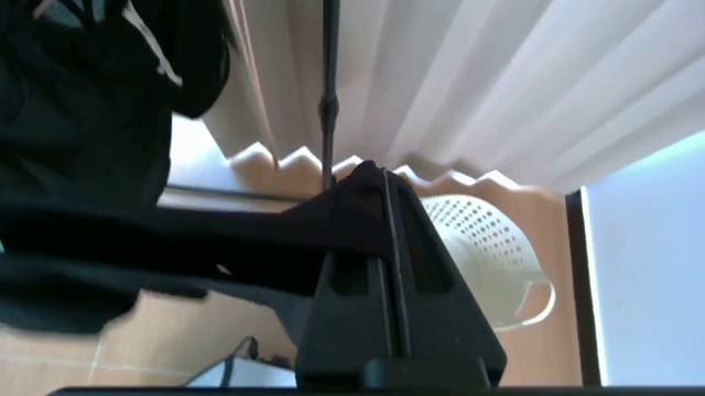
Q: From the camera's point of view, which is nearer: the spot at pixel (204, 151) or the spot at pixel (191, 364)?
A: The spot at pixel (191, 364), it seems.
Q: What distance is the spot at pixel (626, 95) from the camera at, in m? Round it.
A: About 0.8 m from the camera.
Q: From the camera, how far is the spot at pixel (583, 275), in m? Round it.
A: The camera is 1.3 m from the spot at pixel (583, 275).
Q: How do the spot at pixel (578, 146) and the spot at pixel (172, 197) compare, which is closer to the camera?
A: The spot at pixel (578, 146), I think.
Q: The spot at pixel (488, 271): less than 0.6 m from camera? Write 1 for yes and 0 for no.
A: 0
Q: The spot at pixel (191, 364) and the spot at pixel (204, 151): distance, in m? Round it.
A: Looks like 0.8 m.
